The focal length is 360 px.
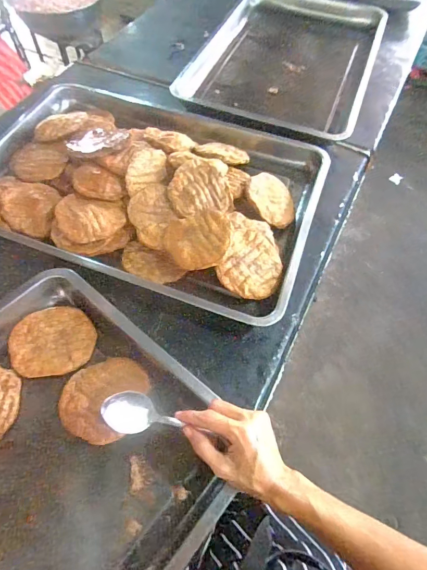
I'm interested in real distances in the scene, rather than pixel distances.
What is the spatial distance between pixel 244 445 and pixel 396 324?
4.943 ft

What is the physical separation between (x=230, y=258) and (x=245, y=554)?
1.201ft

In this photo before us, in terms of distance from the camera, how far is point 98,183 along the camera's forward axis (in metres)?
0.580

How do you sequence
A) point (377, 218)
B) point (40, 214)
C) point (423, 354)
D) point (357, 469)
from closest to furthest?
point (40, 214), point (357, 469), point (423, 354), point (377, 218)

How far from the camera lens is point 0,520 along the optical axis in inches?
16.12

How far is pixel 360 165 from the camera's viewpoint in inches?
29.01

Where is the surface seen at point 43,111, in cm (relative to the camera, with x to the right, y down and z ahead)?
(-34.5, -35.2, 73.2)

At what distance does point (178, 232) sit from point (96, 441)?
0.300 meters

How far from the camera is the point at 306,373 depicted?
4.573 feet

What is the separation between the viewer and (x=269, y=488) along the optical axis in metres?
0.371

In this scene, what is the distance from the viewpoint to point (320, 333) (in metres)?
1.490

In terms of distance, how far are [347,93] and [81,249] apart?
708 mm

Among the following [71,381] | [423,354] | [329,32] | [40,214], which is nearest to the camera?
[71,381]

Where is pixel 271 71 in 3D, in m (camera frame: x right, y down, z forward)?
(0.143, -0.528, 0.882)

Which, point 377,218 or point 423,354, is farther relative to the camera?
point 377,218

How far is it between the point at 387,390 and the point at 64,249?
1346 mm

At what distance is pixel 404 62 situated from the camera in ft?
3.027

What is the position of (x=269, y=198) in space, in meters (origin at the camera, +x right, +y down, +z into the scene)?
(0.096, -0.147, 0.609)

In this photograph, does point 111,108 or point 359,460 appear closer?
point 111,108

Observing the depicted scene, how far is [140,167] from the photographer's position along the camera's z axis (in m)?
0.586

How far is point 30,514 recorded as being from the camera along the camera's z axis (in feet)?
1.365

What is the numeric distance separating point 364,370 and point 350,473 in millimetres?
398

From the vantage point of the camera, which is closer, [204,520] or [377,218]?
[204,520]
